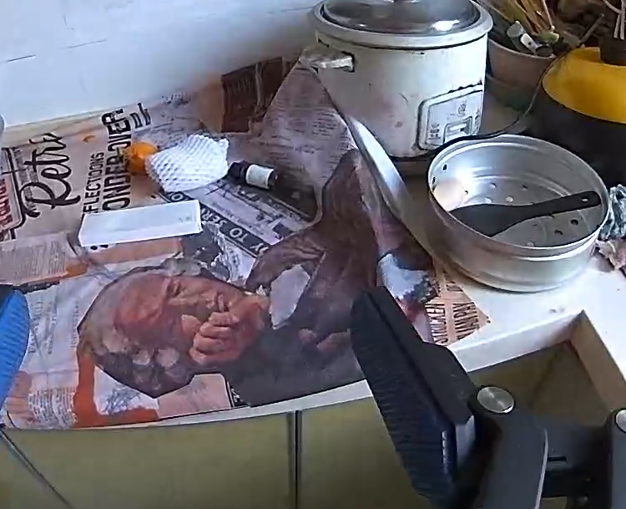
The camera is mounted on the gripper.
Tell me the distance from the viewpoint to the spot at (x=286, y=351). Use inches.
~19.6 inches
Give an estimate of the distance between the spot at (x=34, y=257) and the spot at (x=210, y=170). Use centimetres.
~26.7 centimetres
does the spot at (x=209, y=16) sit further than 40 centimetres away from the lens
yes
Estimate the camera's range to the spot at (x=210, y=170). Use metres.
~0.687 metres
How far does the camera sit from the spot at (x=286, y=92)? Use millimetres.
~721 millimetres
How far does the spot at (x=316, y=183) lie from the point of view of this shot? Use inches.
~25.2 inches
